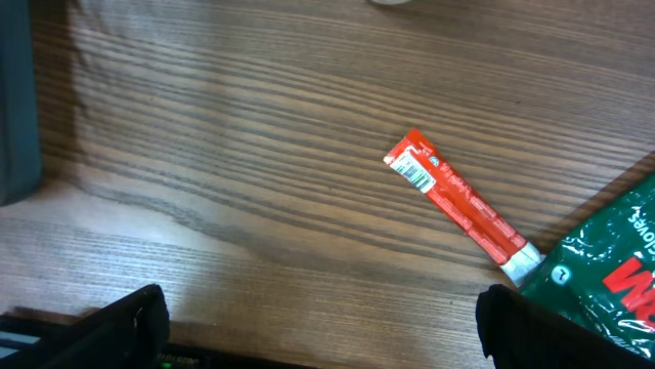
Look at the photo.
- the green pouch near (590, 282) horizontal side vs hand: right
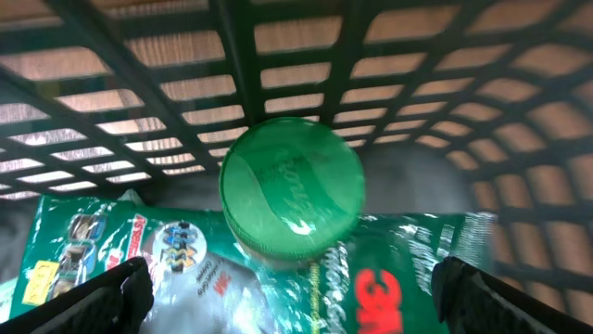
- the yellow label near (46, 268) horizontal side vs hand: left
